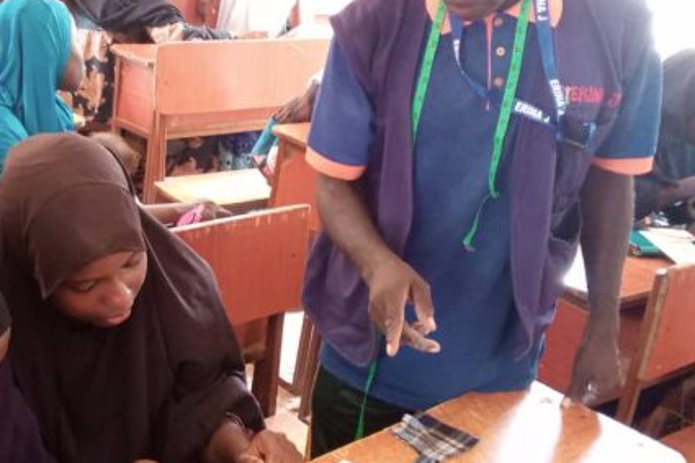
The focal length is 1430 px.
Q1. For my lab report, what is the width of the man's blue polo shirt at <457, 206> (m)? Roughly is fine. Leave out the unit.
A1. 0.5

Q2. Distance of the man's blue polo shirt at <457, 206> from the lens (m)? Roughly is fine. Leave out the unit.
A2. 1.7

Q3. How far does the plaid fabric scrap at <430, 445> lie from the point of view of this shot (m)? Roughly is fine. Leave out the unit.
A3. 1.7

